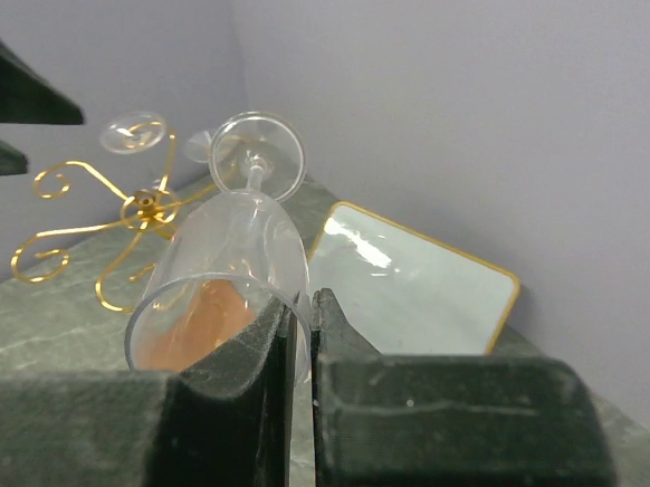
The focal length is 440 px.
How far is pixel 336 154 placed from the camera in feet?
2.733

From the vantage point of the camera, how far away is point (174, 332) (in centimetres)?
15.5

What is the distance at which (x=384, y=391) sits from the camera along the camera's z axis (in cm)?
3.4

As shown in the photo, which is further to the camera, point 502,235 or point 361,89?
point 361,89

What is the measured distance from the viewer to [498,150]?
552 mm

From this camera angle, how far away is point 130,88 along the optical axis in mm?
776

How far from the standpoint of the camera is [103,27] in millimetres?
693

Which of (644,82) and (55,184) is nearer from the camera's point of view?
(644,82)

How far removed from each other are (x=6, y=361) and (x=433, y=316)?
664mm

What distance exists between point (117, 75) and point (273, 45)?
27.6 cm

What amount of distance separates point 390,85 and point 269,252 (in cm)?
54.4

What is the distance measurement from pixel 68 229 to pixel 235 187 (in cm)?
70.6

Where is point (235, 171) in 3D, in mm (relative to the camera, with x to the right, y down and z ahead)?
(-60, -48, 295)

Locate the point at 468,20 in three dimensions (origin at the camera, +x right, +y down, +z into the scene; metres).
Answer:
(0.162, -0.251, 0.490)

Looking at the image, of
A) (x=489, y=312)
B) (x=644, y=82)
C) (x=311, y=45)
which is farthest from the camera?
(x=311, y=45)

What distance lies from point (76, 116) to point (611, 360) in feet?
2.224

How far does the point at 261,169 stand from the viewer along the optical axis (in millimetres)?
297

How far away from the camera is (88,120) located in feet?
2.490

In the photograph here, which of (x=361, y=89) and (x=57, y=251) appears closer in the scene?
(x=361, y=89)

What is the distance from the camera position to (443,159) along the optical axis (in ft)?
2.071

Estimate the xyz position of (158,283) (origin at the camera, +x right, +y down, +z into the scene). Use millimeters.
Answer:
(-55, 13, 144)

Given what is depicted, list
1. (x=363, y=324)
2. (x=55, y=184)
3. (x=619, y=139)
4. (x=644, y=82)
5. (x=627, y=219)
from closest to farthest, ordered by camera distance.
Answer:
(x=644, y=82)
(x=619, y=139)
(x=627, y=219)
(x=363, y=324)
(x=55, y=184)

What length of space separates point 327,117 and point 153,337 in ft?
2.292
